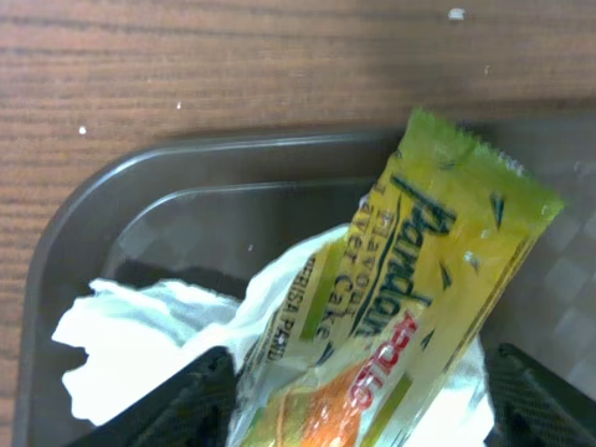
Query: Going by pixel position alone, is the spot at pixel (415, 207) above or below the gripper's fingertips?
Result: above
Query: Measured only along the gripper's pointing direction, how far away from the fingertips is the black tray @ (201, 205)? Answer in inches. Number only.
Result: 2.5
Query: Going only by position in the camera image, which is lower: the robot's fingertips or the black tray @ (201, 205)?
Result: the robot's fingertips
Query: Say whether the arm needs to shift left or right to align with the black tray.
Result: left
